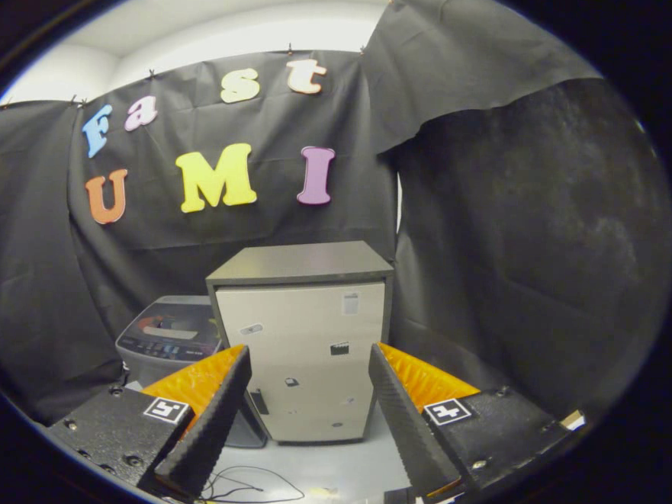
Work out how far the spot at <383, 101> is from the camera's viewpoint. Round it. 82 cm
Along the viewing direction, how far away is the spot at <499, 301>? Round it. 55 cm
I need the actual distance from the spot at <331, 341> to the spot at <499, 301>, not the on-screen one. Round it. 46 cm
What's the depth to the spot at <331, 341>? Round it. 49 cm
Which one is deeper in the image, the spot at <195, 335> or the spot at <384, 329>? the spot at <195, 335>
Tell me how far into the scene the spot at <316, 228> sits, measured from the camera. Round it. 116 cm
